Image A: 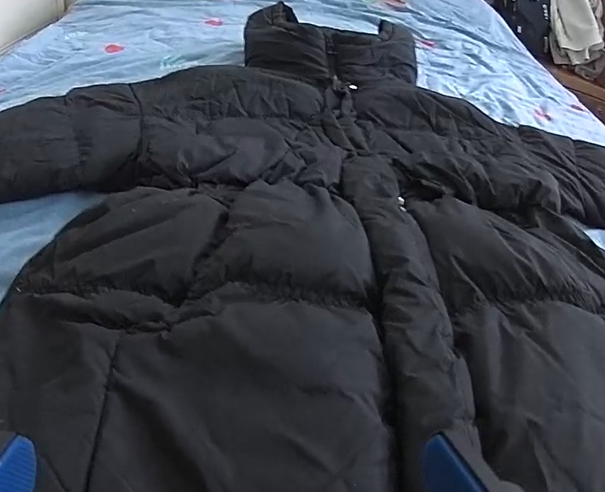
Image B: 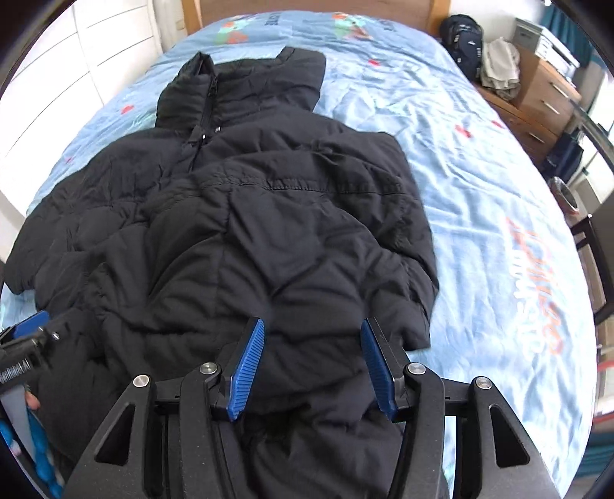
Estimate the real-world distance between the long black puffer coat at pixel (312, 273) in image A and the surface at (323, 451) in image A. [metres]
0.121m
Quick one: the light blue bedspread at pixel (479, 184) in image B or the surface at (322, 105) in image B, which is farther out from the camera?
the surface at (322, 105) in image B
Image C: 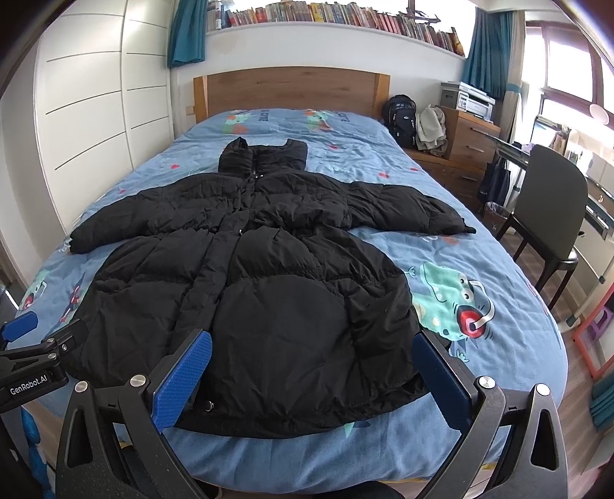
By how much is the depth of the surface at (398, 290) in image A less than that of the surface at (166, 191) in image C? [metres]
0.275m
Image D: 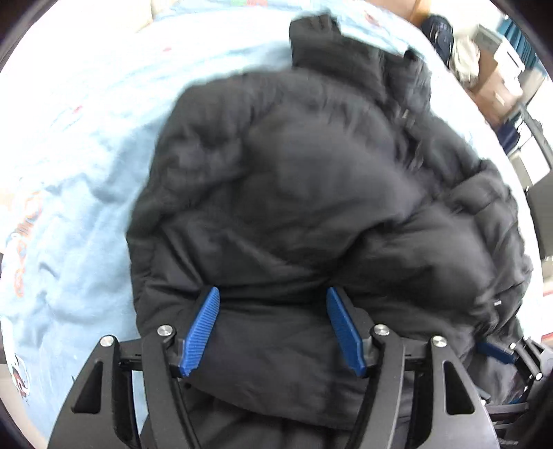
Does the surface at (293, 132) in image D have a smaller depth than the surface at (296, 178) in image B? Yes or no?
yes
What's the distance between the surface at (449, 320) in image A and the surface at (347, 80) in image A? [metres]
0.456m
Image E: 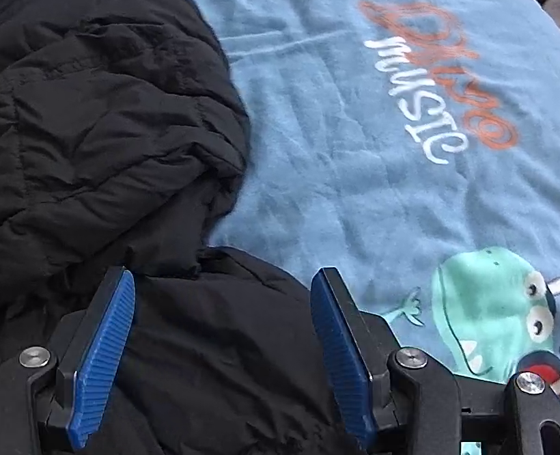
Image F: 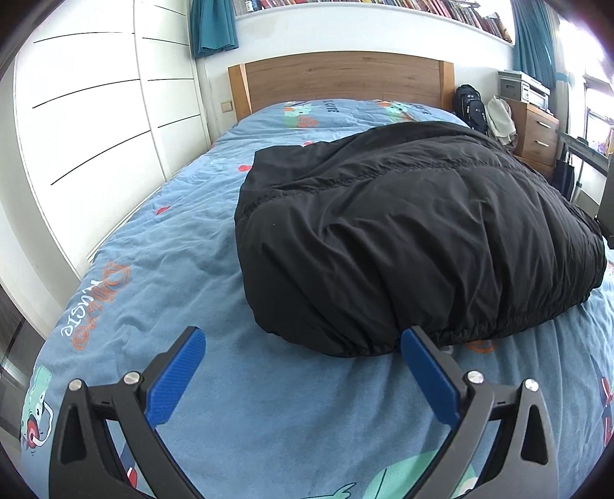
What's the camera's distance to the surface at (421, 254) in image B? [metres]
0.167m
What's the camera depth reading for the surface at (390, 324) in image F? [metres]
0.142m
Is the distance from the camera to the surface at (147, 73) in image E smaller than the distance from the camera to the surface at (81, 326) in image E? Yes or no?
no
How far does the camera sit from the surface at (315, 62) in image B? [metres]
0.314m
